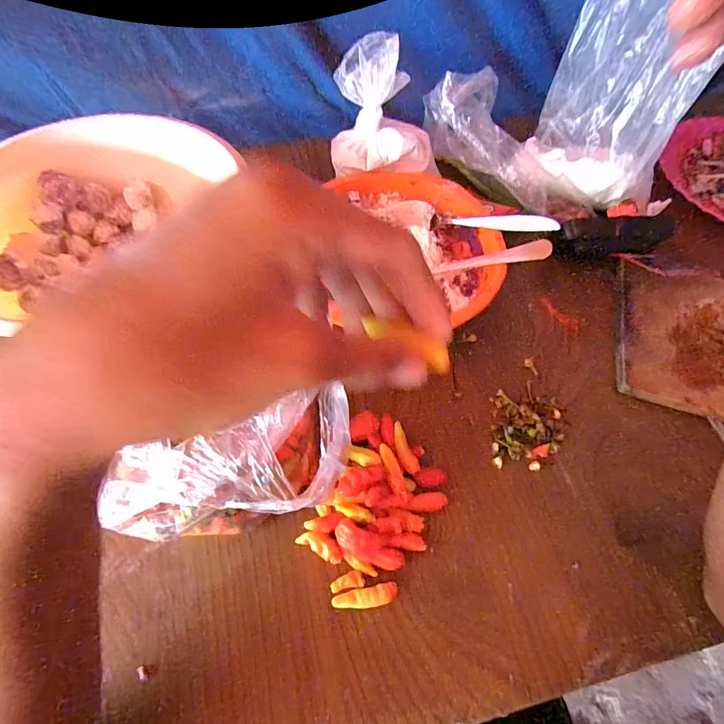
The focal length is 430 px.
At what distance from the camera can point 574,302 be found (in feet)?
1.379

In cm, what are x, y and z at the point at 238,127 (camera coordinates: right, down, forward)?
(-18.6, -35.4, 64.1)

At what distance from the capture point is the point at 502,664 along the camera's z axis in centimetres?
27.7

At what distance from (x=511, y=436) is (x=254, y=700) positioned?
25.4cm

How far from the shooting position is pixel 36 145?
0.387 metres

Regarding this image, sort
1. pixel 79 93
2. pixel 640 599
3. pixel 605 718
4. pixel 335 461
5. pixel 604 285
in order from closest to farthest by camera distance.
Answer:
pixel 335 461 < pixel 640 599 < pixel 604 285 < pixel 79 93 < pixel 605 718

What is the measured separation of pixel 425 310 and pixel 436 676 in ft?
0.827

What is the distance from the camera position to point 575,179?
0.447 meters

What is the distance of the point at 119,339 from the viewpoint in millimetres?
96

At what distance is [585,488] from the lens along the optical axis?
33.9 centimetres

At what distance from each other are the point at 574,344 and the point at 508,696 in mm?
285

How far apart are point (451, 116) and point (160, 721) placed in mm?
536

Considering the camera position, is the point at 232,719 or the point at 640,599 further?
the point at 640,599

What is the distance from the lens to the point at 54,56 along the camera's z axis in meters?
0.531

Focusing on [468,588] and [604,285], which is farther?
[604,285]

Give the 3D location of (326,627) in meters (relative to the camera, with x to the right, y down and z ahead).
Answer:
(-0.024, 0.177, 0.284)

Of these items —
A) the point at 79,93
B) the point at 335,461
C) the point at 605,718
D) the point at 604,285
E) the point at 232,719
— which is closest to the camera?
the point at 335,461

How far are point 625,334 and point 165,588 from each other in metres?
0.437

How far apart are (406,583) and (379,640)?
0.127ft

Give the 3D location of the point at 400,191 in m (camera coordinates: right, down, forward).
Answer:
(0.041, -0.180, 0.449)

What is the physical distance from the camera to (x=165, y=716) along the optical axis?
0.260 meters

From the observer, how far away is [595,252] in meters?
0.432

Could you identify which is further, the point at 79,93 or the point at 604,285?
the point at 79,93
